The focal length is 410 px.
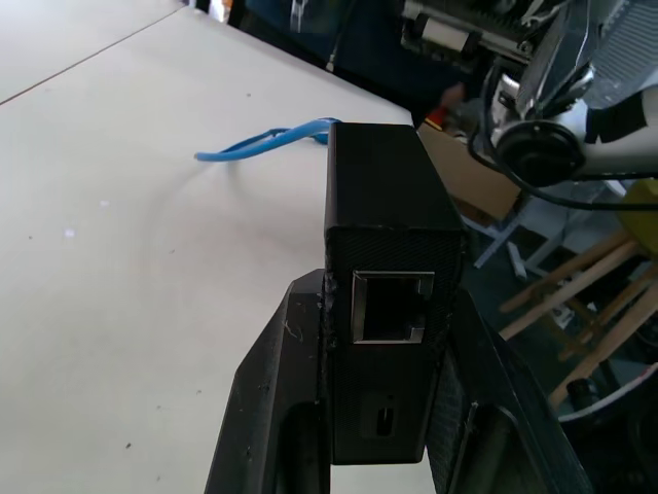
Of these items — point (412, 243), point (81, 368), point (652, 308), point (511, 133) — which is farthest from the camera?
point (652, 308)

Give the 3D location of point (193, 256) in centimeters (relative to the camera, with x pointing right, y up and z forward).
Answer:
(-9.1, -0.5, 27.2)

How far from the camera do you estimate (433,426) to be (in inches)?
2.94

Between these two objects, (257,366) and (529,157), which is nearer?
(257,366)

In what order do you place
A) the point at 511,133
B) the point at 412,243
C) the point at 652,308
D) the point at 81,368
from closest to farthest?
the point at 412,243
the point at 81,368
the point at 511,133
the point at 652,308

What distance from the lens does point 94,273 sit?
0.769ft

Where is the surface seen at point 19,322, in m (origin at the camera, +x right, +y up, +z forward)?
(-0.155, -0.037, 0.200)

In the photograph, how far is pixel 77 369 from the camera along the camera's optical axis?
195 mm

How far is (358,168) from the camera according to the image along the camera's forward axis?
0.079 metres

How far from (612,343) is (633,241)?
0.294 metres

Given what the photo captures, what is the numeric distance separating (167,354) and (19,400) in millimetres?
65

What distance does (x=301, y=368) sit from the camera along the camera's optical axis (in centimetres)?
6.3

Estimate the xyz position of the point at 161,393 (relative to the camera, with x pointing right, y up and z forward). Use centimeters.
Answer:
(-8.4, -7.3, 20.2)

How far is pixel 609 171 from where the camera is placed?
314mm

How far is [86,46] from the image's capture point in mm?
418

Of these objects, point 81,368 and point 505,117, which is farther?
point 505,117

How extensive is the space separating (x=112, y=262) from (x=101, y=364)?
67 mm

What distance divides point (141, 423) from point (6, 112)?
26.5 cm

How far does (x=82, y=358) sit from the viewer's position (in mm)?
199

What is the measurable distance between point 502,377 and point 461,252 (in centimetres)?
2.0

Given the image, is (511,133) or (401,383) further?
(511,133)

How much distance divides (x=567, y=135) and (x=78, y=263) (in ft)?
1.114

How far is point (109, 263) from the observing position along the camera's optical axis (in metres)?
0.242
